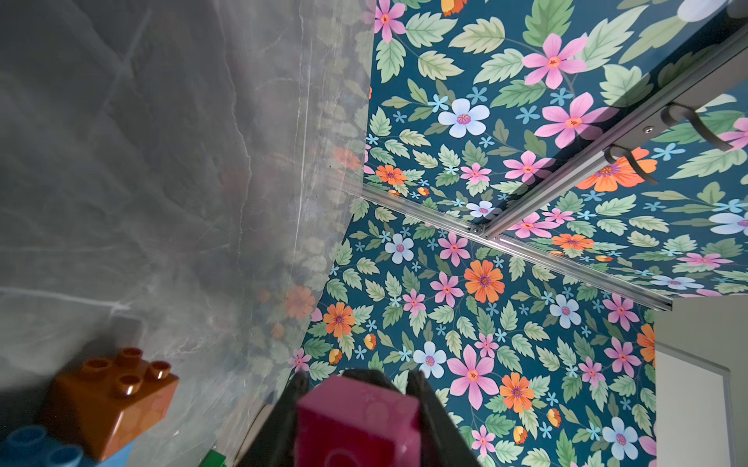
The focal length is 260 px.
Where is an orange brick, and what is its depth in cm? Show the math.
Position in the image: (110, 399)
Endpoints: (83, 364), (136, 436)
Size in pixels = √((136 - 83)² + (436 - 364)²) = 89 px
Real size ≈ 3.7 cm
Depth = focal length · real size / size in pixels = 260 · 3.7 / 89 = 10.8 cm
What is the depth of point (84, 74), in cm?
8.1
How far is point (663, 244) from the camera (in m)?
0.557
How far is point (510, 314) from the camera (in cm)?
75.0
